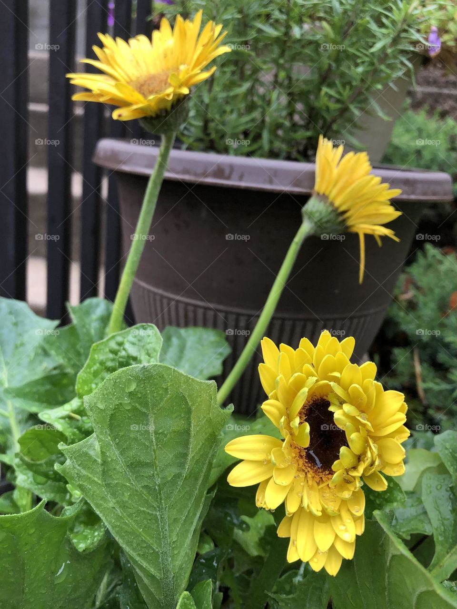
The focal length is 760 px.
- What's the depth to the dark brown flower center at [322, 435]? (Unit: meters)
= 0.282
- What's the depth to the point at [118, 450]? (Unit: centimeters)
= 27.4
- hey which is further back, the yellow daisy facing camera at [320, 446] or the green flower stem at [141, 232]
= green flower stem
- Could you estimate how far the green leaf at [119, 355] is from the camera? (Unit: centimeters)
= 34.0
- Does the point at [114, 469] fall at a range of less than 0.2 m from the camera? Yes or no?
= no
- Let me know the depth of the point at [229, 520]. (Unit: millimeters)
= 345
